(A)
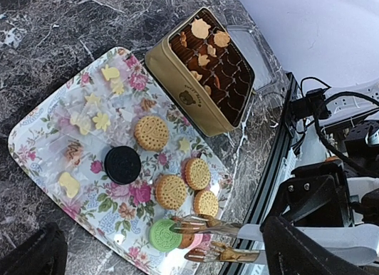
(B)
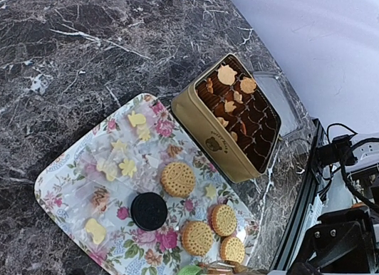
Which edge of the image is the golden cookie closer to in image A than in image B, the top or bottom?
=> Top.
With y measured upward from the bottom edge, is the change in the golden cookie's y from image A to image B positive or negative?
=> Negative.
